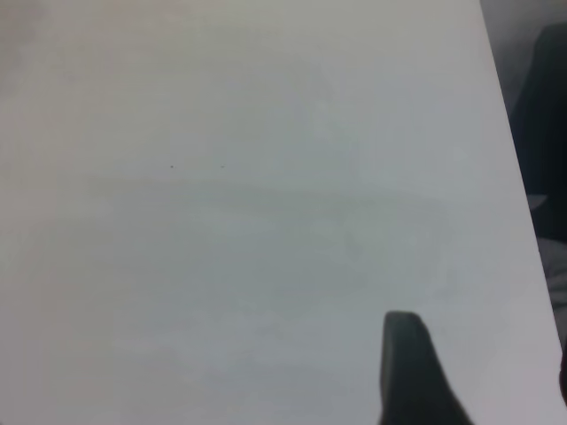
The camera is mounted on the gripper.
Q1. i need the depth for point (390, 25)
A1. 64.1 centimetres

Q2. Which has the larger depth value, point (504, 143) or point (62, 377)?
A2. point (504, 143)

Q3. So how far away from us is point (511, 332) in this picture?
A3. 45.3 centimetres

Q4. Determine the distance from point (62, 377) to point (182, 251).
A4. 13.5 centimetres

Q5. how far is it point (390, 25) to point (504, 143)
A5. 19.9 centimetres

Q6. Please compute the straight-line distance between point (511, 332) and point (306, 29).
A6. 39.3 centimetres

